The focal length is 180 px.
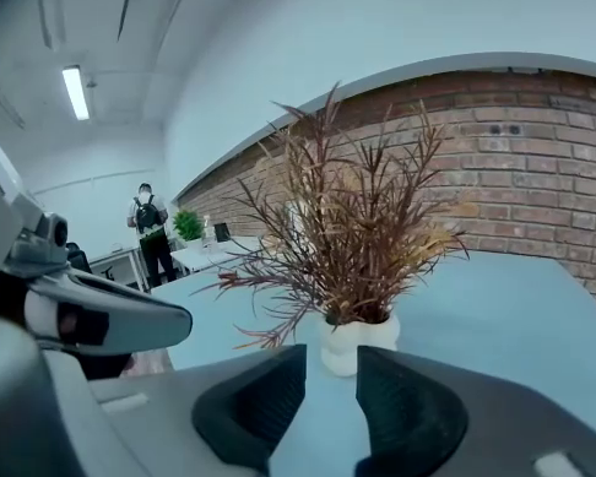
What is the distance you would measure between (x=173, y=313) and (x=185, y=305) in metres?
0.39

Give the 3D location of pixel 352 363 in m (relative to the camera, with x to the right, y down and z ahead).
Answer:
(0.055, 0.135, 0.166)

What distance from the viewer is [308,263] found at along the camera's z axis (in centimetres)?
15.0

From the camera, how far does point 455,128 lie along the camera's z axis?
18.20 inches

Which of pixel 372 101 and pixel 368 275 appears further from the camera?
pixel 372 101

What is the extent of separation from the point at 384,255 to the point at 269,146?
1.20 m

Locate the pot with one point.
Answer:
[357,343]

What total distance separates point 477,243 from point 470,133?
0.39 meters

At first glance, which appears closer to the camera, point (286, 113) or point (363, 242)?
point (363, 242)

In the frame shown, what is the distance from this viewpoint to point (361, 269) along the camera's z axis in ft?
0.45

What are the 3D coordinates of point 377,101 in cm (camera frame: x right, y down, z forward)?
(30.6, -58.5, 64.1)

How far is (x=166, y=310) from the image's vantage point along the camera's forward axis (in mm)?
109

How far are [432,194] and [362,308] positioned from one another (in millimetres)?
643

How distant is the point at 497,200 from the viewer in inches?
15.90

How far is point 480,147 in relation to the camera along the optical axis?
16.39 inches

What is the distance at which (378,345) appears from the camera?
0.15 m

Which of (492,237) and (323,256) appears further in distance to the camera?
(492,237)

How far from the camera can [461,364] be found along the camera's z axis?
0.451 ft
